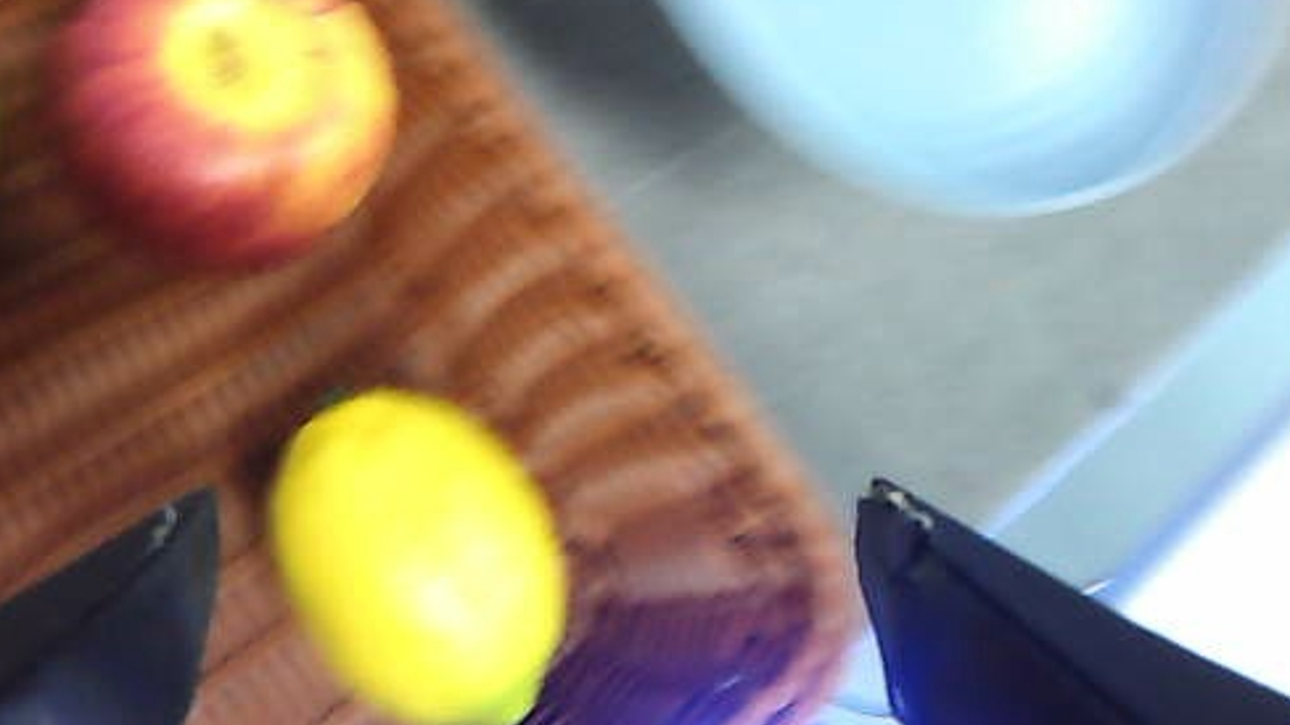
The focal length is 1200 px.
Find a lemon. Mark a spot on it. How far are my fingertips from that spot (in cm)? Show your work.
Where the fingertips would meet: pixel (542, 524), depth ~ 13.3 cm
Lemon: pixel (413, 543), depth ~ 25.2 cm
Ahead = object depth - fingertip depth = 25.2 - 13.3 = 11.9 cm
Right of the fingertips ~ -2.7 cm
Down from the fingertips ~ 2.8 cm
Distance = sqrt(ahead**2 + right**2 + down**2) = sqrt(11.9**2 + (-2.7)**2 + 2.8**2) = 12.5 cm
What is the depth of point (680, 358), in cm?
28.5
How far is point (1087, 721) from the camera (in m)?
0.079
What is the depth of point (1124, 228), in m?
0.427
